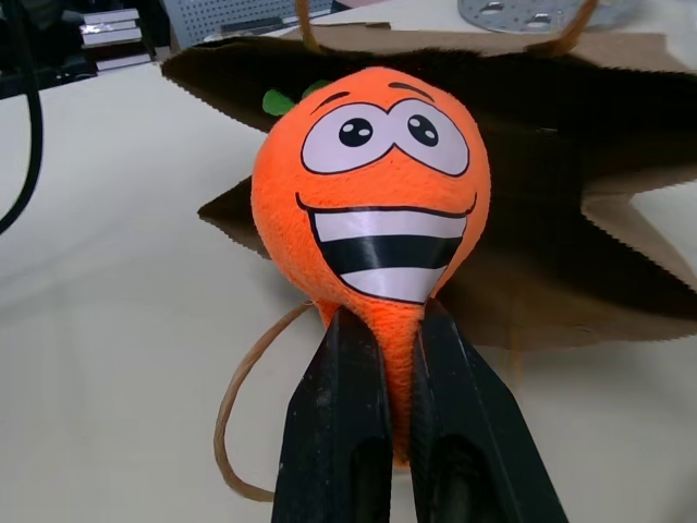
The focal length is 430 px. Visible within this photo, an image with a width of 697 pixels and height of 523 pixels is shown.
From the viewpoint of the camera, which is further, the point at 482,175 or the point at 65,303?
the point at 65,303

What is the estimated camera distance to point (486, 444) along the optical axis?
6.0 cm

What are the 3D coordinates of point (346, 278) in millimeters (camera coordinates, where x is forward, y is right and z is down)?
(86, 1, 4)

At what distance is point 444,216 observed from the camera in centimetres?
9.2

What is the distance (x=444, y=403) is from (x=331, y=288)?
0.111 feet

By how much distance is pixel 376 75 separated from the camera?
0.371 ft

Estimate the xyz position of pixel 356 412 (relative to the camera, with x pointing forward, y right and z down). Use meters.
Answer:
(0.063, 0.002, 0.022)

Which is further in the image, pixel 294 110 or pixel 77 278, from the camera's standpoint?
pixel 77 278

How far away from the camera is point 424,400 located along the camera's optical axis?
0.219 ft

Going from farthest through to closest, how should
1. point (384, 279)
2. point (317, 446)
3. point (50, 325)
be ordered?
point (50, 325) > point (384, 279) > point (317, 446)

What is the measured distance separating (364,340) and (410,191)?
3.3 cm

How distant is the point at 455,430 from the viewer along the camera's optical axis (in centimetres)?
6.1

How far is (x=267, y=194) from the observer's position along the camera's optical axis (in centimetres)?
10.2

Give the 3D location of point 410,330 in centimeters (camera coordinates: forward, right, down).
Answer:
(8.1, 1.3, 1.3)

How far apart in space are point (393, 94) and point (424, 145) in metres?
0.019

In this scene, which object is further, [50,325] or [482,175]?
[50,325]

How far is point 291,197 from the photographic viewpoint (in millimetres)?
96

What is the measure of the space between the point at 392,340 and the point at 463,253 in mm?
32

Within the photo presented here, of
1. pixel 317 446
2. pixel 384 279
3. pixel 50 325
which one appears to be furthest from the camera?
pixel 50 325

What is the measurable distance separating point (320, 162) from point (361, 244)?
22 millimetres

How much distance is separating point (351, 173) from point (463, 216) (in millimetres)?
27

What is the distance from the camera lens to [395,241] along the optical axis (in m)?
0.086

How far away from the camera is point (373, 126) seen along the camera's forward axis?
9.7 cm
